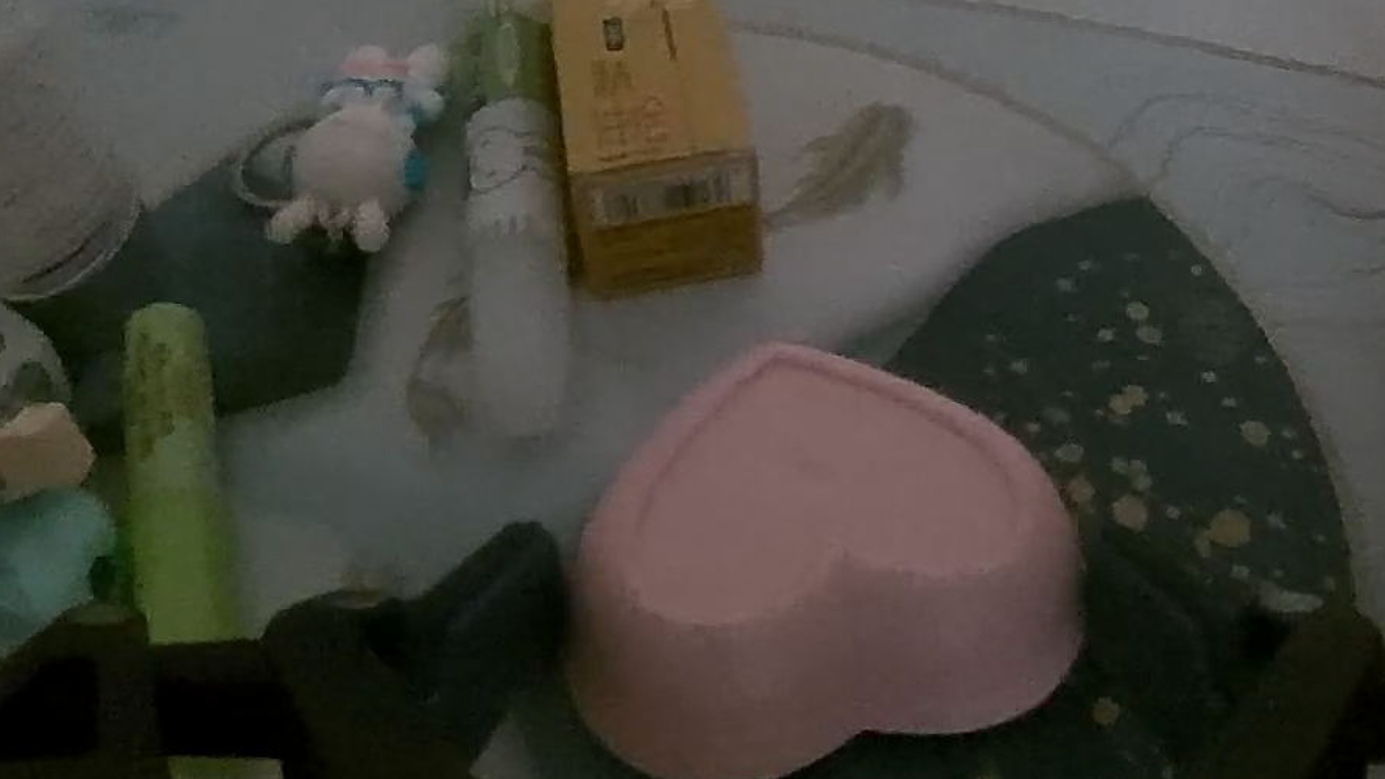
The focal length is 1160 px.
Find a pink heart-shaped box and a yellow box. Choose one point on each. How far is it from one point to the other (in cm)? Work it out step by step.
Pink heart-shaped box: at (823, 552), depth ≈ 13.4 cm
Yellow box: at (641, 45), depth ≈ 19.3 cm
Offset in the image plane ≈ 7.8 cm
Depth offset = 19.3 − 13.4 = 5.9 cm
Straight-line distance = √(offset in the image plane² + depth offset²) = √(7.8² + 5.9²) = 9.8 cm
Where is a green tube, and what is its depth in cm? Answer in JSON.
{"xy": [173, 475], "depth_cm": 15.1}
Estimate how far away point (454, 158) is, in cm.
21.6
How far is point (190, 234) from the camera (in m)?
0.203
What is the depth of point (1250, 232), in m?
0.209
